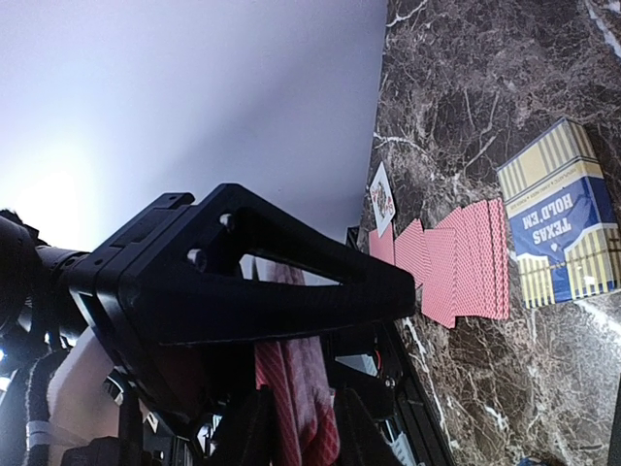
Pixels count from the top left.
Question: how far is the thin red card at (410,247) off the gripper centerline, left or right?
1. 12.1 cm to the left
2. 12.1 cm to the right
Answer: 2

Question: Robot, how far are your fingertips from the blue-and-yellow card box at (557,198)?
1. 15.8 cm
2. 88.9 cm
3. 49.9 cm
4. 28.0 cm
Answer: 1

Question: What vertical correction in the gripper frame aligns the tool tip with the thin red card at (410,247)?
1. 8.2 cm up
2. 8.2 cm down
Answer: 2

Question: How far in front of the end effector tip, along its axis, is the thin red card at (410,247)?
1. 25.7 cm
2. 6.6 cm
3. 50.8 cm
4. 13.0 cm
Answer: 1

